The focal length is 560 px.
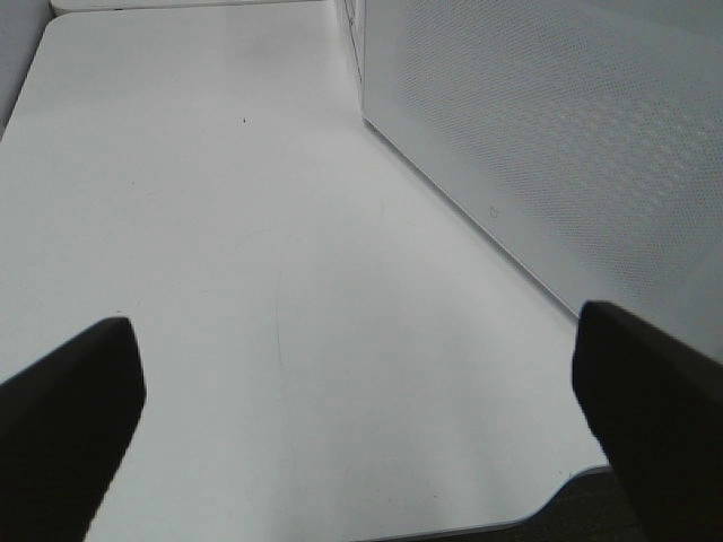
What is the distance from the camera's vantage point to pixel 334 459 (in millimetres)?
345

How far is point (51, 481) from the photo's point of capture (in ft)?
0.293

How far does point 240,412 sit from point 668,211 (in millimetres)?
280

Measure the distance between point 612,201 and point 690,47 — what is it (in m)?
0.096

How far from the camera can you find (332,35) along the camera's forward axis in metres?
0.660

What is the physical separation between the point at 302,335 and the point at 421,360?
87mm

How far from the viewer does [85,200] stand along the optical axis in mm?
486

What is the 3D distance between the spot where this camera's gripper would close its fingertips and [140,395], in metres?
0.047

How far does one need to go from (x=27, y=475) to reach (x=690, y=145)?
296 millimetres

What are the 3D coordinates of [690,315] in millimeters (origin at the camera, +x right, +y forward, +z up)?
(183, 312, -38)

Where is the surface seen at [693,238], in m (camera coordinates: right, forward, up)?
(0.173, 0.293, 0.004)

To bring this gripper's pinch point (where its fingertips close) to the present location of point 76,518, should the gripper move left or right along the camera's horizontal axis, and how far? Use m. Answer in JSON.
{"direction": "left", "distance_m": 0.048}

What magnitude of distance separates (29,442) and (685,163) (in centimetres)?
29.7

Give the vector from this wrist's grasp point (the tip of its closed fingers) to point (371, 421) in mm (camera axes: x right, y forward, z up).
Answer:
(8, 239, -81)

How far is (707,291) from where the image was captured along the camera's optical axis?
29.7 cm

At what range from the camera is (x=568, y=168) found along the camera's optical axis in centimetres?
34.7

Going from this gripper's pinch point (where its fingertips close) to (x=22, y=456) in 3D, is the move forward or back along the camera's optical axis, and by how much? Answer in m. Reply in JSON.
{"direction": "back", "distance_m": 0.039}

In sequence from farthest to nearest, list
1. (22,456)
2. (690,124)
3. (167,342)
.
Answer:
(167,342) → (690,124) → (22,456)

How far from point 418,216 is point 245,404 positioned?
210 millimetres

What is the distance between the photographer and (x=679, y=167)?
0.284 metres

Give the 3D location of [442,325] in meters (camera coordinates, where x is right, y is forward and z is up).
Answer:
(0.060, 0.406, -0.058)

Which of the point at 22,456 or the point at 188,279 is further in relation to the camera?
the point at 188,279

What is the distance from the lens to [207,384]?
1.234 ft

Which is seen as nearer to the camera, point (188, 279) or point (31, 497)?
point (31, 497)

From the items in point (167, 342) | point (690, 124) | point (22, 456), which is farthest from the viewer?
point (167, 342)

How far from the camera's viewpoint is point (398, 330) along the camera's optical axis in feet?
1.324
